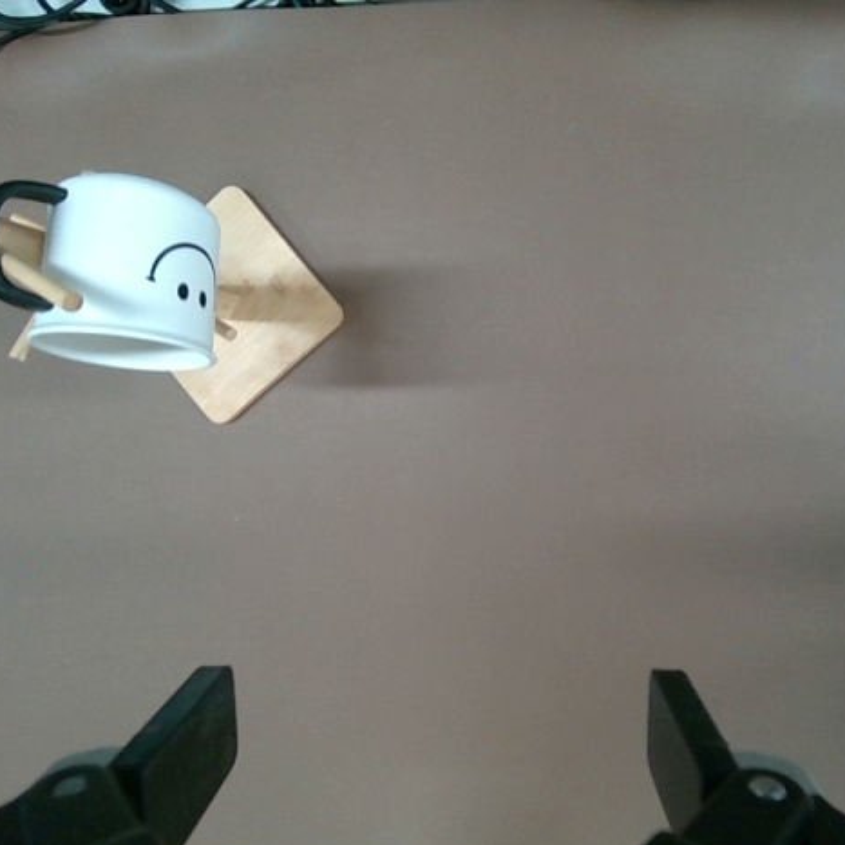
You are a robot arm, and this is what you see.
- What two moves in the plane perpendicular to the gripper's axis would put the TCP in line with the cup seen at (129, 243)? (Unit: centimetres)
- 17.3 cm left, 14.6 cm up.
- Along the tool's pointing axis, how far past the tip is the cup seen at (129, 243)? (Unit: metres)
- 0.204 m.
